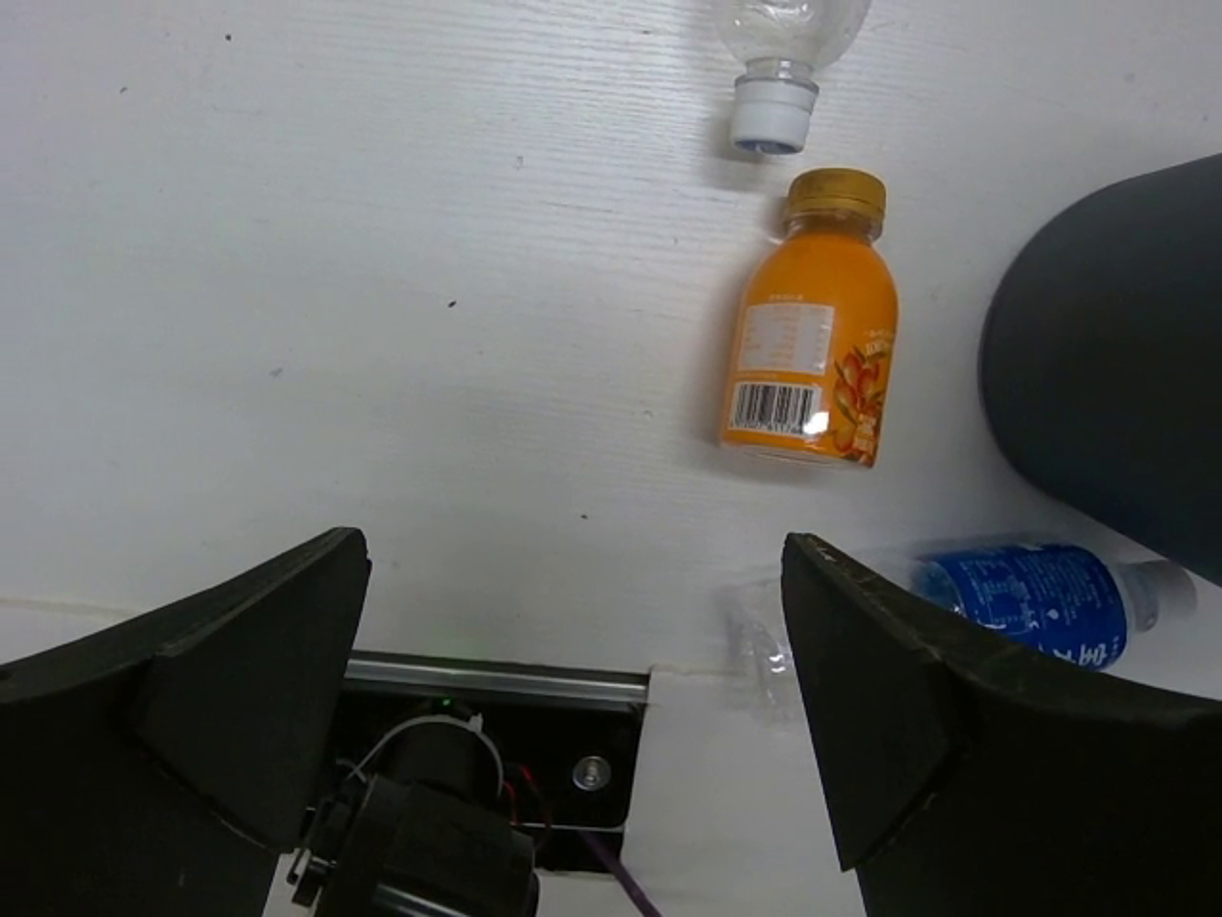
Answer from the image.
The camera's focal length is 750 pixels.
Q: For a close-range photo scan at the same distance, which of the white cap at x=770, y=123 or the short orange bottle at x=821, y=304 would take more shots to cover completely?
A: the short orange bottle
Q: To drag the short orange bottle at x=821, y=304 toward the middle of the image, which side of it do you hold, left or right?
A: left
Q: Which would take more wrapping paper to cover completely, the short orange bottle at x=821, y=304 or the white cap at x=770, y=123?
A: the short orange bottle
